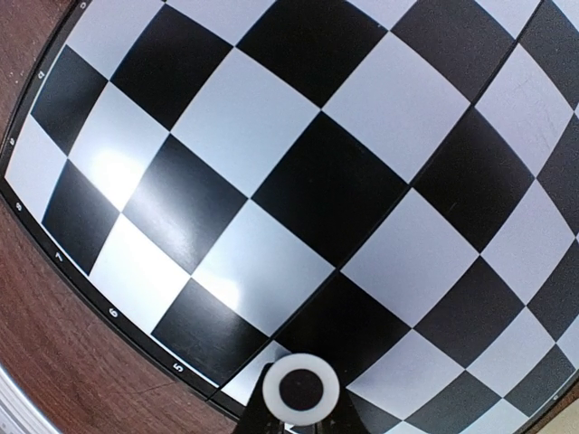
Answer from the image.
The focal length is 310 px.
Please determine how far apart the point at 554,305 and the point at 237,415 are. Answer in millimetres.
130 millimetres
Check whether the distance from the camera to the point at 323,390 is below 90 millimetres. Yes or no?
Yes
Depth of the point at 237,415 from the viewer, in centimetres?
10.2 centimetres
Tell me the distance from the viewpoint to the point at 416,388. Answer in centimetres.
9.3 centimetres
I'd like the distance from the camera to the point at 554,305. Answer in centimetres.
8.4 centimetres
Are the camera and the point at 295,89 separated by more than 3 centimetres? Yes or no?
Yes
